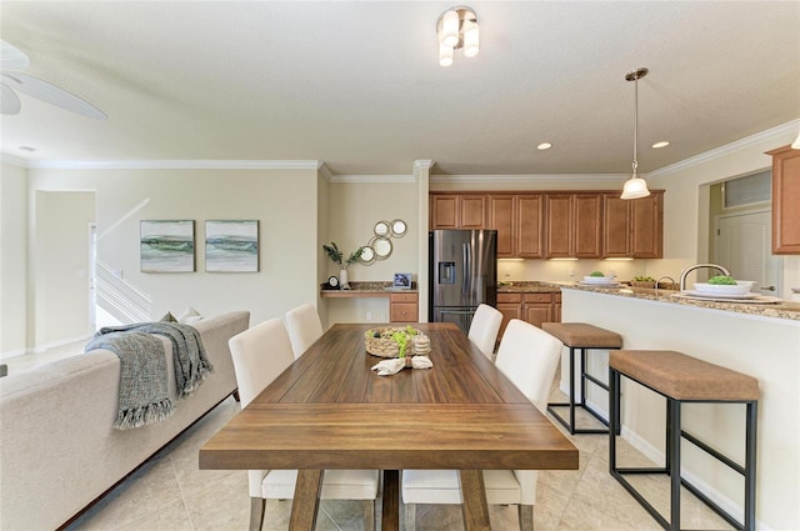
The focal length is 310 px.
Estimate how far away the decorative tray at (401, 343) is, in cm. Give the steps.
Endpoints: (364, 344), (430, 340)
Actual size: about 34.2 cm
Size in pixels = sqrt((430 - 364)^2 + (344 - 340)^2) = 66 px
Distance from the camera = focal length * actual size / size in pixels = 310 * 34.2 / 66 = 160.6 cm
